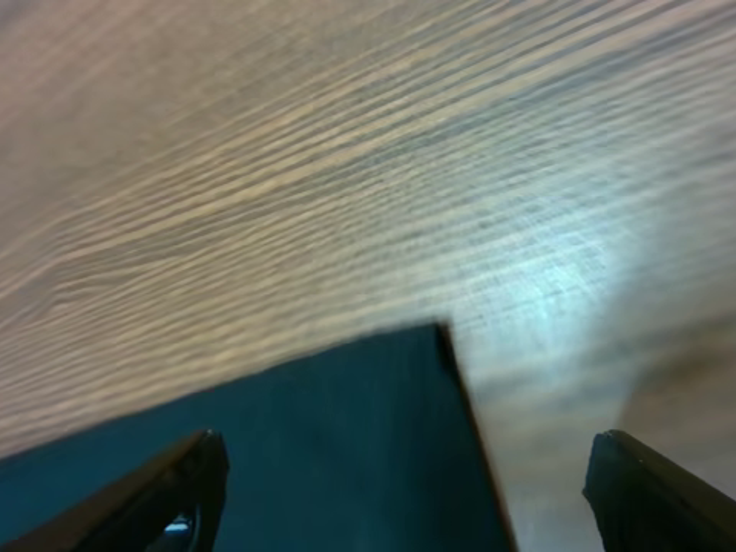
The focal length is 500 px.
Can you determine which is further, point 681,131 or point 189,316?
point 189,316

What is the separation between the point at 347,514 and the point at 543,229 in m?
0.120

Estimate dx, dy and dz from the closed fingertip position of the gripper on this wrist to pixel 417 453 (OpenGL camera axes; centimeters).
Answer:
(1.0, -2.5, -7.3)

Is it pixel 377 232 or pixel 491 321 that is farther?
pixel 377 232

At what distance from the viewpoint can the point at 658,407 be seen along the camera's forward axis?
135 millimetres

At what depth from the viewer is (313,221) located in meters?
0.192

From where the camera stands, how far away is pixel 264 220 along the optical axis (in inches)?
7.98

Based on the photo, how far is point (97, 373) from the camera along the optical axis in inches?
9.47

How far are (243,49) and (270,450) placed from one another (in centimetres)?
16.5

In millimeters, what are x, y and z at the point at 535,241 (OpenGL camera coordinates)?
(53, 11, -154)

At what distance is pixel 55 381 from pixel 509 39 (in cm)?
25.4

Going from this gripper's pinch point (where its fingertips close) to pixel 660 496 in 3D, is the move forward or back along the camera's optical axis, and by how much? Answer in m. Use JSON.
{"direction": "back", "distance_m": 0.028}

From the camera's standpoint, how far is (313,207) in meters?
0.193

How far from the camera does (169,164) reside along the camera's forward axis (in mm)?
228

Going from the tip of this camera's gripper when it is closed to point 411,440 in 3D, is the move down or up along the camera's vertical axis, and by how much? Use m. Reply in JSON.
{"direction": "down", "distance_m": 0.022}

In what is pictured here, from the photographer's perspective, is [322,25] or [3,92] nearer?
[322,25]

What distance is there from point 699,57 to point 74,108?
0.903ft

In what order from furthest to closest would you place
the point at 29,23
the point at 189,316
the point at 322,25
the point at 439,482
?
the point at 29,23
the point at 189,316
the point at 322,25
the point at 439,482

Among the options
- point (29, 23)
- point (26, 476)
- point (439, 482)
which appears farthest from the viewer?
point (29, 23)

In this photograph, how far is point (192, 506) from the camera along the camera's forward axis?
0.275ft

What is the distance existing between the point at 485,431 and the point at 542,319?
0.040 m

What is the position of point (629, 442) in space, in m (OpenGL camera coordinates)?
(0.044, -0.028, -0.080)

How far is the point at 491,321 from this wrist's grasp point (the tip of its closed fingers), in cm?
7.5

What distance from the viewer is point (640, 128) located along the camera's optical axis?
14.2 centimetres

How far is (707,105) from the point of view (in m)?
0.135

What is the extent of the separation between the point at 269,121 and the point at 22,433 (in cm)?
20.2

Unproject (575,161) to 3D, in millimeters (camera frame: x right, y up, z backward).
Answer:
(65, 36, -150)
